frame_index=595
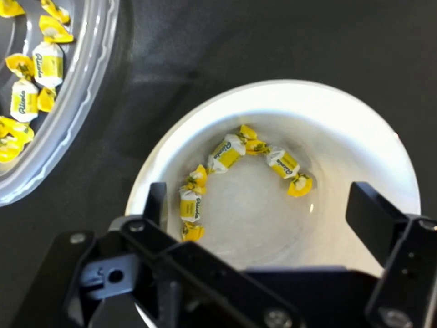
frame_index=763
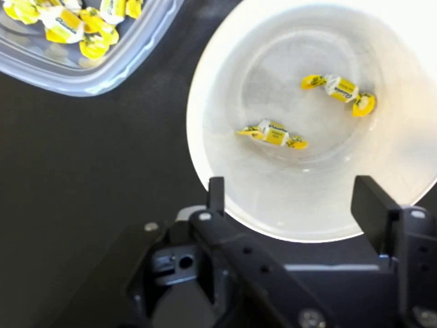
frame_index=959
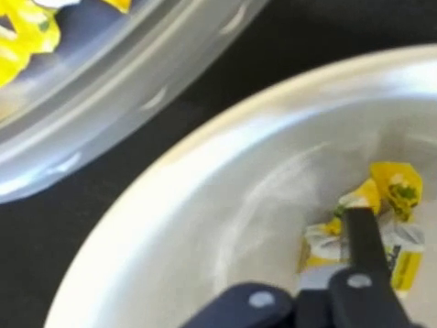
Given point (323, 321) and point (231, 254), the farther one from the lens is point (231, 254).
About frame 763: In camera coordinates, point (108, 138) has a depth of 27.7 centimeters.
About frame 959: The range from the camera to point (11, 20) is 19.1 centimeters.
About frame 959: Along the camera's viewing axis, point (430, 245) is 19.7 centimeters out.
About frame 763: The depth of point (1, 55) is 20.2 centimeters.
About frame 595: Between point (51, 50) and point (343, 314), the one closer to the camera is point (343, 314).
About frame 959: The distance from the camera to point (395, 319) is 10.5 centimeters.
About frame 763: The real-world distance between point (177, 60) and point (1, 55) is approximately 11.0 centimeters.
